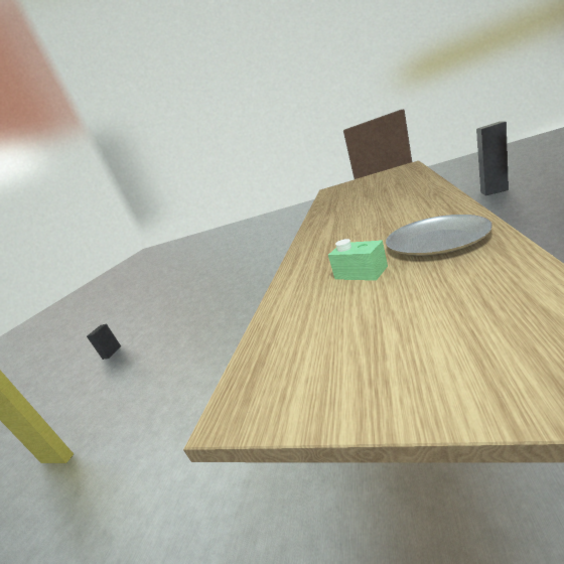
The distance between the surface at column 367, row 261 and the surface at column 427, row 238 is 21.5 centimeters.
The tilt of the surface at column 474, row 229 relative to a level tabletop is 23 deg.
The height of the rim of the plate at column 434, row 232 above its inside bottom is 2.3 centimeters.
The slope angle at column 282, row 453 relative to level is 89 deg.
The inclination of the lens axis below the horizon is 23 deg.
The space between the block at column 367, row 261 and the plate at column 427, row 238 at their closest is 2.8 centimeters.
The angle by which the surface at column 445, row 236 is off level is 0 deg.
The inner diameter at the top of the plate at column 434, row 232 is 21.3 centimeters.
